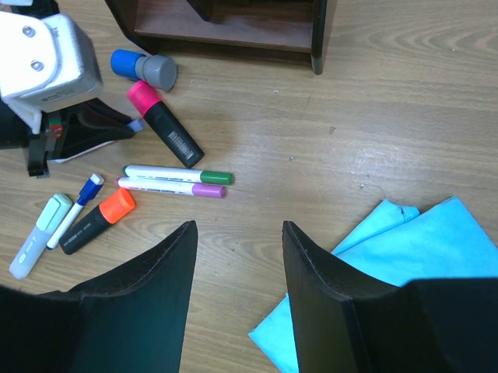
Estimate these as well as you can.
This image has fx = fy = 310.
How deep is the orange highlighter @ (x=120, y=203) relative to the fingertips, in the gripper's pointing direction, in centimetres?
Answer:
11.6 centimetres
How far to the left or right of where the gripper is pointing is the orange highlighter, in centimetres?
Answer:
13.2 centimetres to the left
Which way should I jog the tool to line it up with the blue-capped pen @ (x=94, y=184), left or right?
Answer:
left
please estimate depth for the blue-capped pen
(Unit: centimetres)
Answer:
33.7 centimetres
